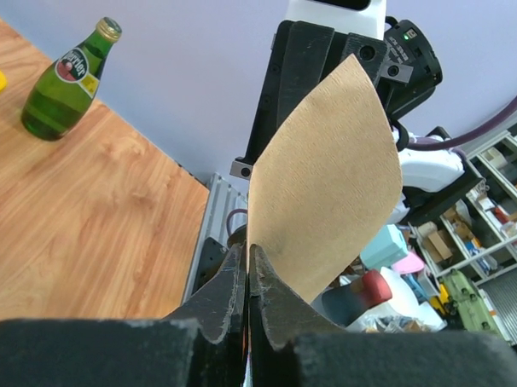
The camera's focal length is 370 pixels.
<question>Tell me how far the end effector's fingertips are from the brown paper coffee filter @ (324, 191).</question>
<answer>4.1 cm</answer>
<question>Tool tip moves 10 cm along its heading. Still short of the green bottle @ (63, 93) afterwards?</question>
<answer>Yes</answer>
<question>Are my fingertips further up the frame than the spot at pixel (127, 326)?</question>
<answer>Yes</answer>
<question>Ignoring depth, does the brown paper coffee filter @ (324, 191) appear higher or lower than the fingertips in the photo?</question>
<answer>Higher</answer>
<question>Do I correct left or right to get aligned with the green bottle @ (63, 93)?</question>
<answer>Left</answer>
